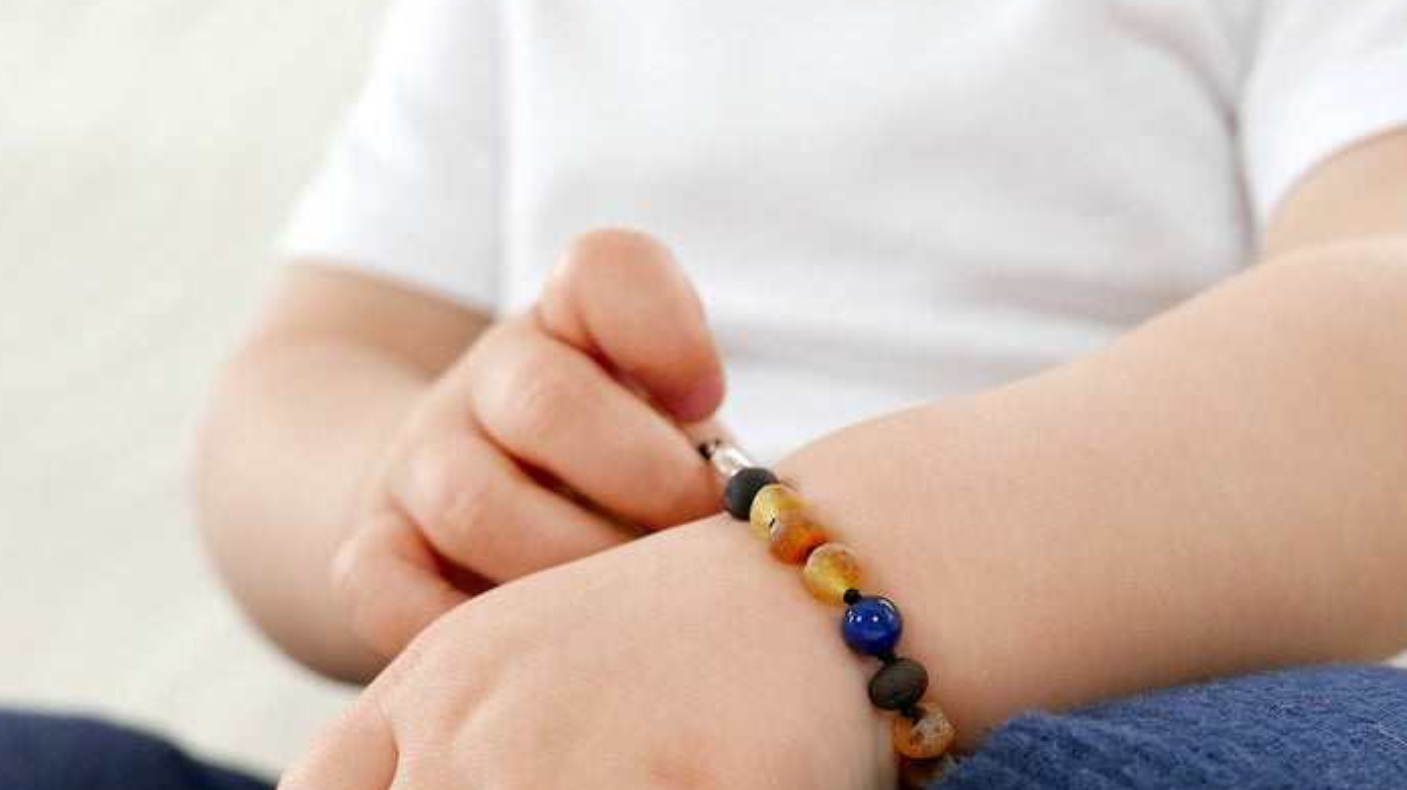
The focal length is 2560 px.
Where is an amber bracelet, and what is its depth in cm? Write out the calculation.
Pixel: (860, 610)
Edges: (722, 440), (949, 768)
Apparent size = √((949 - 722)² + (768 - 440)²) = 399 px
True size ≈ 4.2 cm
Distance = focal length × true size / apparent size = 2560 × 4.2 / 399 = 26.9 cm
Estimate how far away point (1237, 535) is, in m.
0.287
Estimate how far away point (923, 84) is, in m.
0.386
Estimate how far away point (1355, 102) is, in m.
0.353
